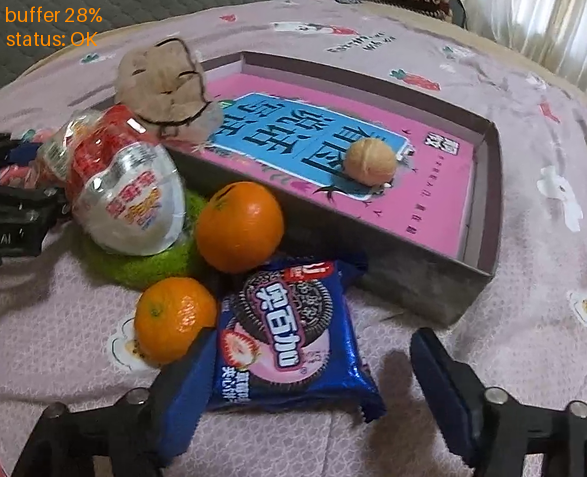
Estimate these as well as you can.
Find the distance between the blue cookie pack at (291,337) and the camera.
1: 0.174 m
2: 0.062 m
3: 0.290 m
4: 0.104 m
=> 4
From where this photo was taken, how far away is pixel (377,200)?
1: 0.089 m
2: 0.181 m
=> 2
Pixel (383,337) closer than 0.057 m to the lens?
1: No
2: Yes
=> 1
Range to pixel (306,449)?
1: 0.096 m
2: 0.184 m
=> 1
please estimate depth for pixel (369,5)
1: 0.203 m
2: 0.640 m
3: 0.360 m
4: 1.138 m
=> 4
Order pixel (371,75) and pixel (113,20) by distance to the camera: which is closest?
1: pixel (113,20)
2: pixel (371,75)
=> 2
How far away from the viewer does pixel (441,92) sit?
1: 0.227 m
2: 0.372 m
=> 2
